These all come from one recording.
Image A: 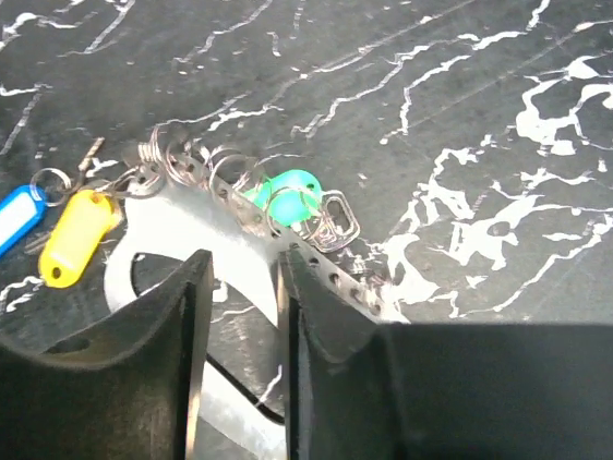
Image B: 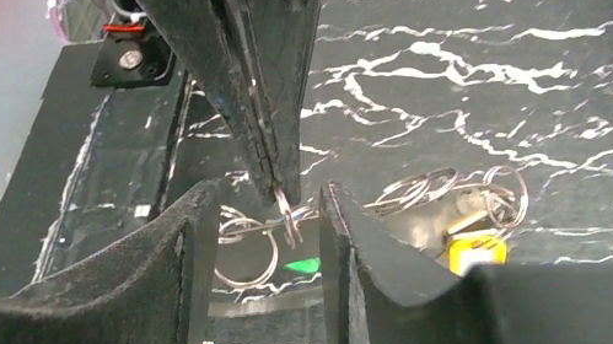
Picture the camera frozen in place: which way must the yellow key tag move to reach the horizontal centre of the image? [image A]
Right.
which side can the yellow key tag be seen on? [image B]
Right.
